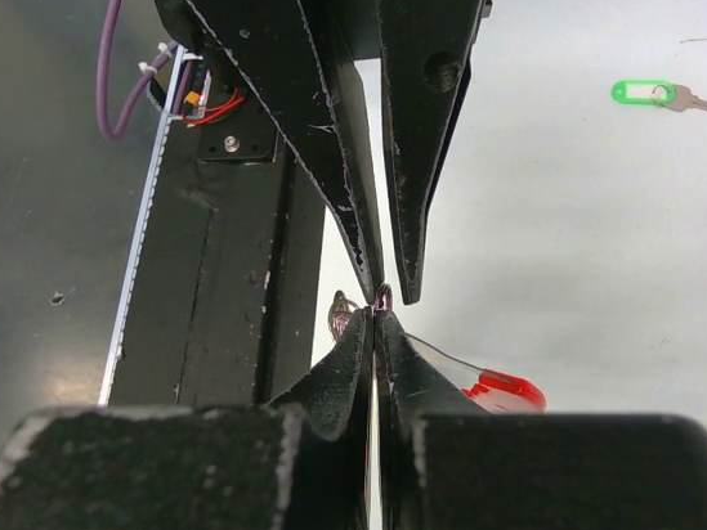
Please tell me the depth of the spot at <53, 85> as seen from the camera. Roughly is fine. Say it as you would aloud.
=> Fifty-three centimetres.
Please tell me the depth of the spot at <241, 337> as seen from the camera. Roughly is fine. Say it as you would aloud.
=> Forty centimetres.
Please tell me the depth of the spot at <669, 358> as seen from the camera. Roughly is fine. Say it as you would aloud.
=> Thirty-four centimetres.
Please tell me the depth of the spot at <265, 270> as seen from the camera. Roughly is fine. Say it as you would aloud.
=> Forty-two centimetres.
